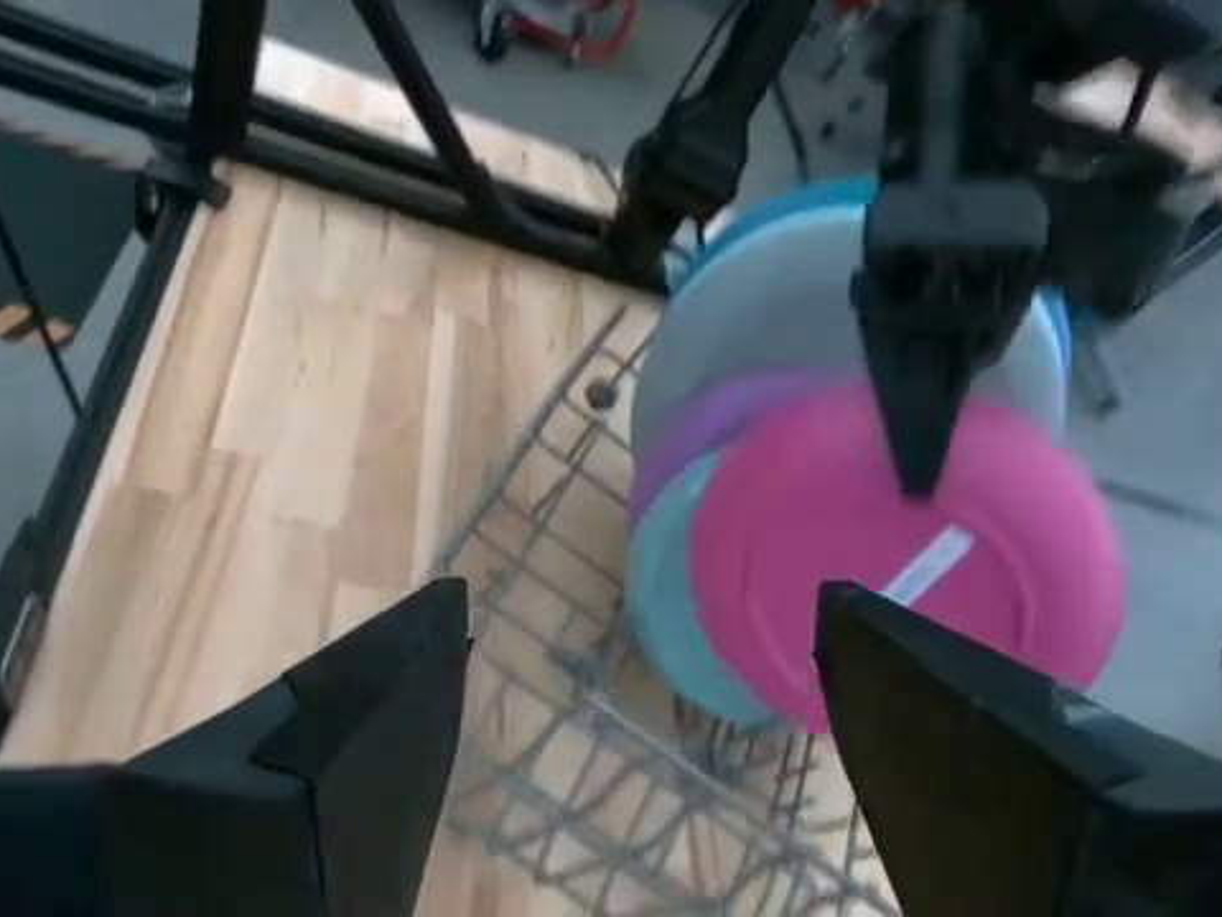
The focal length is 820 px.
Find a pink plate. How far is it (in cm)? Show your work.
Position in the image: (996, 559)
Edges: (692, 581), (1107, 512)
Apparent span = √((1107 − 692)² + (581 − 512)²) = 421 px
True span ≈ 17.8 cm
Distance from the camera = focal length × true span / apparent span = 820 × 17.8 / 421 = 34.7 cm
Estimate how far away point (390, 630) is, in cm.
8.4
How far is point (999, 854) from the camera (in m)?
0.068
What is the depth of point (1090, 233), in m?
0.315
